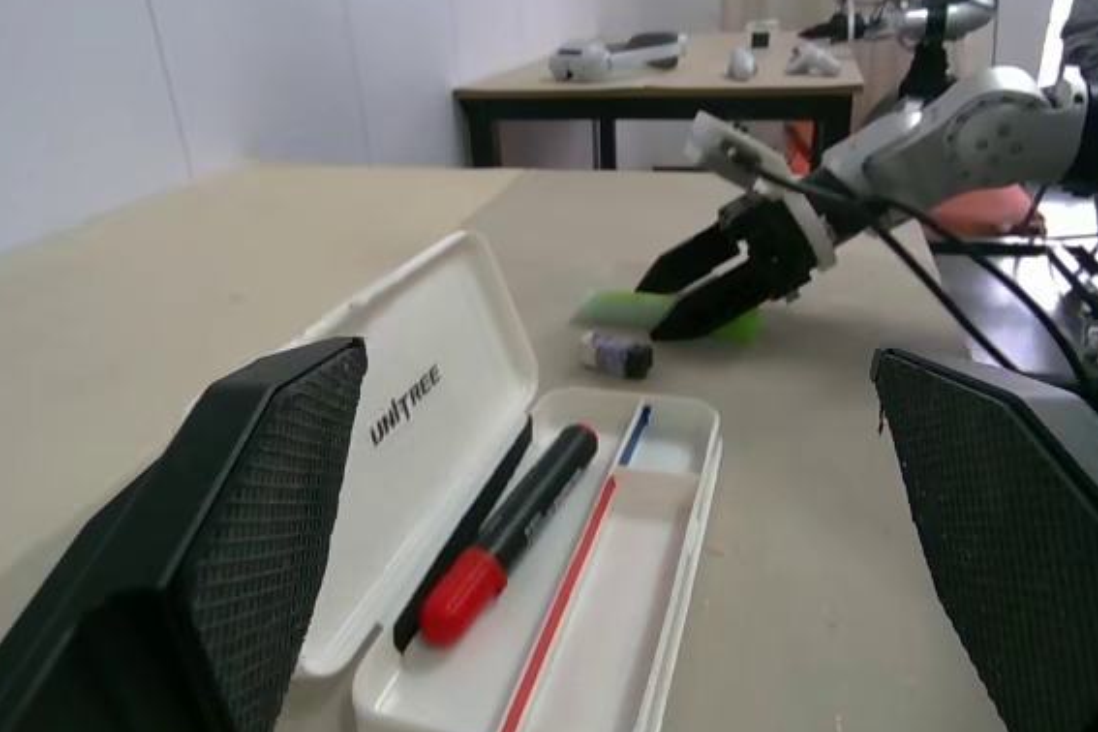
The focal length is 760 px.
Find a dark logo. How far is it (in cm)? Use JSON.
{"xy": [399, 409], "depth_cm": 28.0}
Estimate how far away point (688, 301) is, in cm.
43.3
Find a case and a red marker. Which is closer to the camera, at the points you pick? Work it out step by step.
Case: pixel (550, 694), depth ~ 21.9 cm
Red marker: pixel (485, 564), depth ~ 25.9 cm
Depths: 21.9 < 25.9
Answer: case
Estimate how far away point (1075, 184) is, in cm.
39.4
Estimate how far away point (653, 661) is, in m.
0.223
